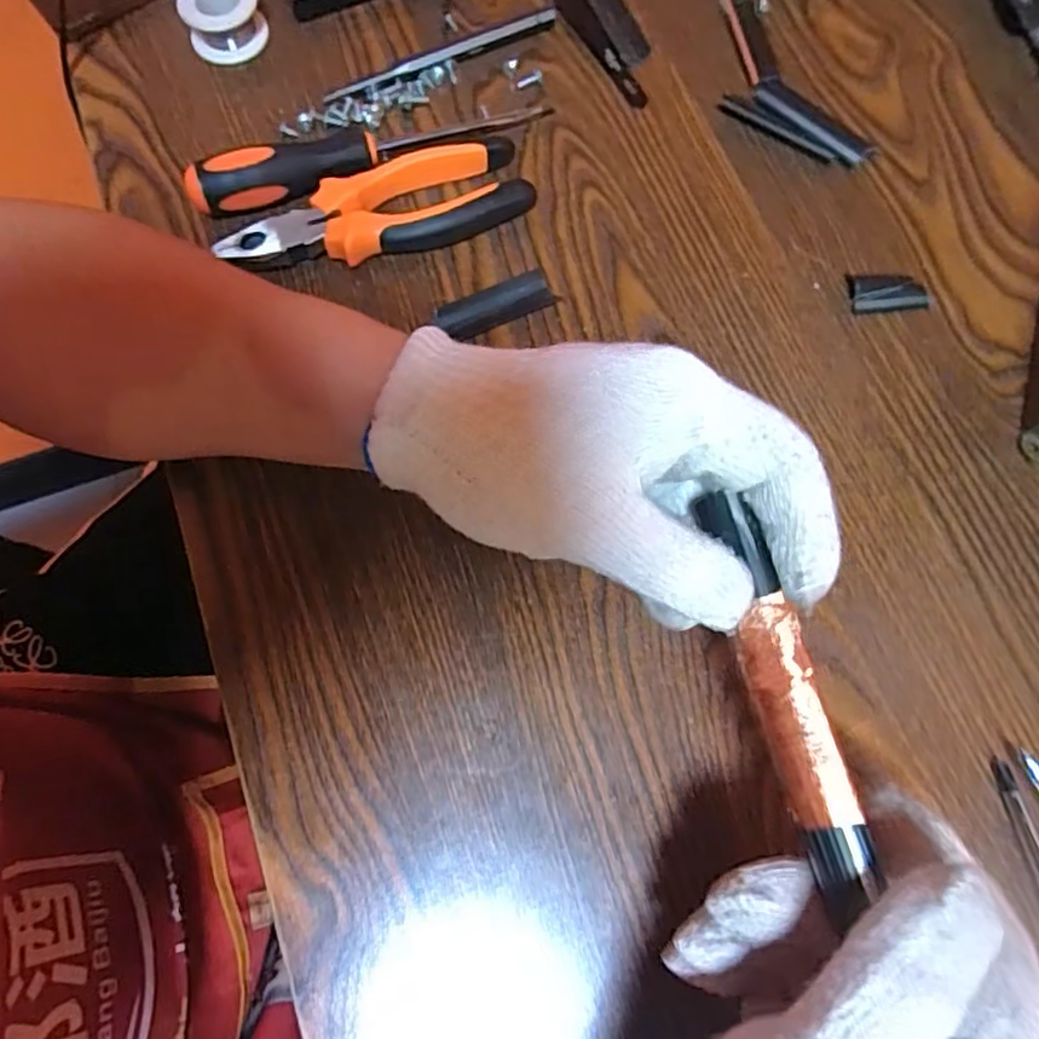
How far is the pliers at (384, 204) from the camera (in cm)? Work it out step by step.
Edges: (210, 251), (514, 153)
Real span across the line of sight ≈ 16.1 cm
Span in pixels = √((514 - 210)² + (251 - 153)²) = 319 px
Focal length ≈ 690 px
Depth = focal length · real span / span in pixels = 690 · 16.1 / 319 = 34.8 cm
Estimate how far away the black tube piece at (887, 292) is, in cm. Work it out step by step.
Edges: (847, 296), (928, 293)
Real span across the line of sight ≈ 4.0 cm
Span in pixels = √((928 - 847)² + (296 - 293)²) = 81 px
Depth = focal length · real span / span in pixels = 690 · 4.0 / 81 = 34.1 cm
